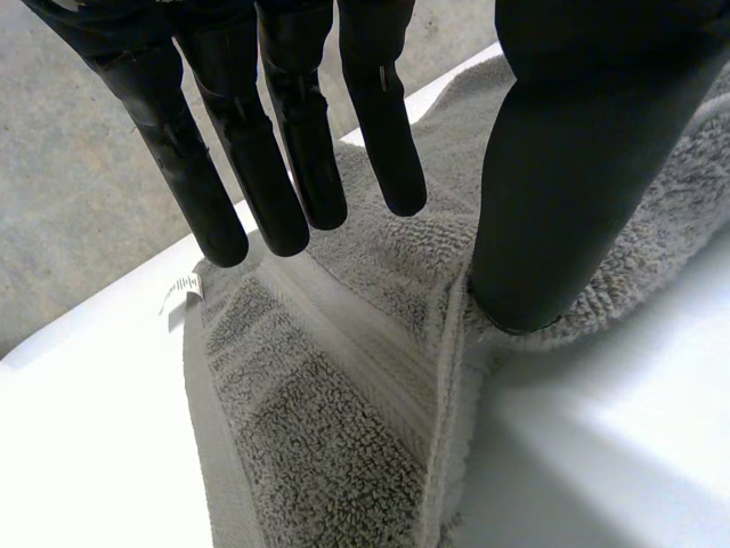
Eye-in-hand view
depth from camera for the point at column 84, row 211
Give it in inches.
23.2 in
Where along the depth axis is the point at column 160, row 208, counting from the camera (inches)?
24.6 in
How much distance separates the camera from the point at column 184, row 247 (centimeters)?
60.6 cm
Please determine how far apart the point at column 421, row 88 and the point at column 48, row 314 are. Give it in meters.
0.642 m
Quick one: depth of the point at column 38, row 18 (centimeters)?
51.7 cm
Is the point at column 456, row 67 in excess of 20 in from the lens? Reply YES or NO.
YES
